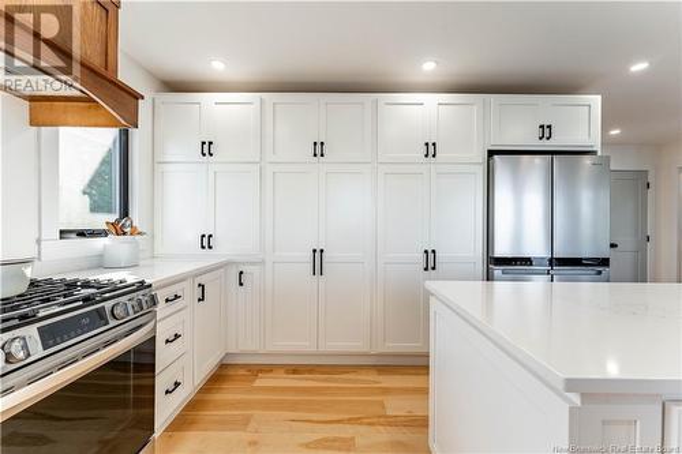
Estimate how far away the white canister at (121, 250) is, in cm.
235.9
